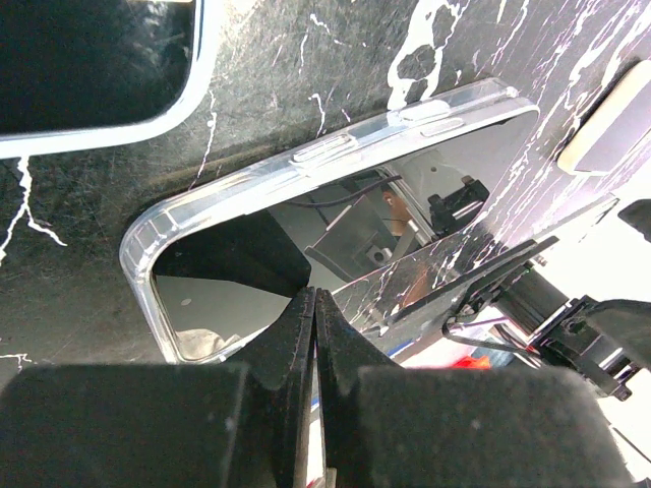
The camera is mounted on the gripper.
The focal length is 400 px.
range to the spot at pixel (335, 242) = 14.5 cm
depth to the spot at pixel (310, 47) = 9.2 cm
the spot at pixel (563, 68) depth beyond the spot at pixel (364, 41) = 8.1 cm
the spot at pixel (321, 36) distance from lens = 9.2 cm
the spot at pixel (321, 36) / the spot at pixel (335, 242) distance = 7.1 cm
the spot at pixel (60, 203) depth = 8.1 cm
